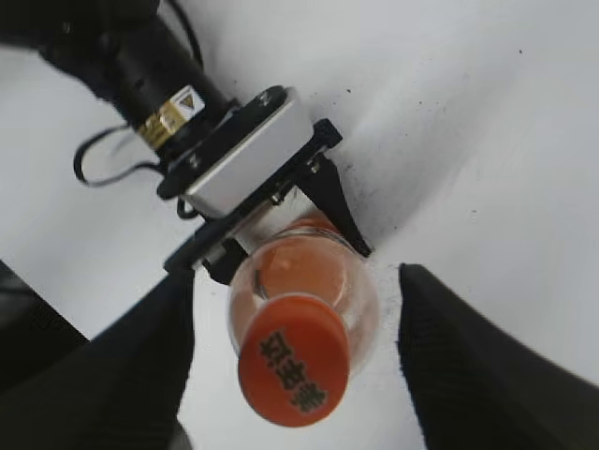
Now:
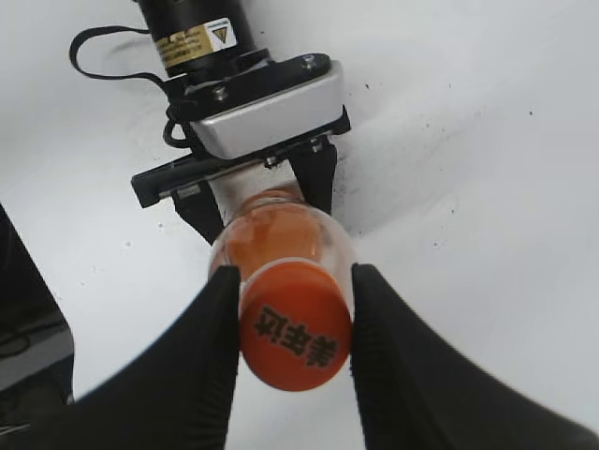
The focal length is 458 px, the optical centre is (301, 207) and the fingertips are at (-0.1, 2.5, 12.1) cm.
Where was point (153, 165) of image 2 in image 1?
[179, 241]
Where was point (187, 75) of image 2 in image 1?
[170, 152]
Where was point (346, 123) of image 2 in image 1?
[335, 134]
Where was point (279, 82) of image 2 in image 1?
[243, 128]
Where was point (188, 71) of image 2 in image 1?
[172, 147]
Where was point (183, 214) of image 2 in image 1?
[218, 278]
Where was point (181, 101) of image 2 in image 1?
[166, 180]
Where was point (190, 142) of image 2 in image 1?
[195, 210]
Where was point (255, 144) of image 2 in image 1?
[243, 193]
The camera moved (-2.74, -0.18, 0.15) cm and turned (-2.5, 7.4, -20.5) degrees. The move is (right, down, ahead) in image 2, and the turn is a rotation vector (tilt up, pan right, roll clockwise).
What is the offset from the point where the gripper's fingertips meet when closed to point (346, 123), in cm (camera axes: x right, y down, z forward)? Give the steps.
In image 1: (335, 134)
Lens distortion: small
With the camera's turn undone = (335, 134) rotated by (2.5, -7.4, 20.5) degrees = (304, 120)
Disparity in x = 304 - 346 = -42 px
Pixels from centre = 304 - 301 = 3 px
Depth = (focal length · move right - pixels from centre · move ahead) / disparity = (458 · (-2.74) - 3 · 0.15) / (-42) = (-1254.92 - 0.45) / (-42) = -1255.37 / (-42) = 29.9 cm
Right of the camera = (x - centre x) · depth / focal length = (346 - 301) · 29.9 / 458 = 2.9 cm
Down from the camera = (y - centre y) · depth / focal length = (123 - 207) · 29.9 / 458 = -5.5 cm
Offset = (right, down, depth) - fingertips = (2.9, -5.5, 29.9) - (-0.1, 2.5, 12.1) = (3.0, -8.0, 17.8) cm
Would closing now pinch that exact spot? no
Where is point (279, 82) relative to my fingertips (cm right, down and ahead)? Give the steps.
In image 1: (243, 128)
Lens distortion: small
With the camera's turn undone = (243, 128) rotated by (2.5, -7.4, 20.5) degrees = (218, 79)
Disparity in x = 218 - 279 = -61 px
Pixels from centre = 218 - 301 = -83 px
Depth = (focal length · move right - pixels from centre · move ahead) / disparity = (458 · (-2.74) - (-83) · 0.15) / (-61) = (-1254.92 - (-12.45)) / (-61) = -1242.47 / (-61) = 20.4 cm
Right of the camera = (x - centre x) · depth / focal length = (279 - 301) · 20.4 / 458 = -1.0 cm
Down from the camera = (y - centre y) · depth / focal length = (82 - 207) · 20.4 / 458 = -5.6 cm
Offset = (right, down, depth) - fingertips = (-1.0, -5.6, 20.4) - (-0.1, 2.5, 12.1) = (-0.9, -8.1, 8.3) cm
Would closing now pinch that exact spot? no
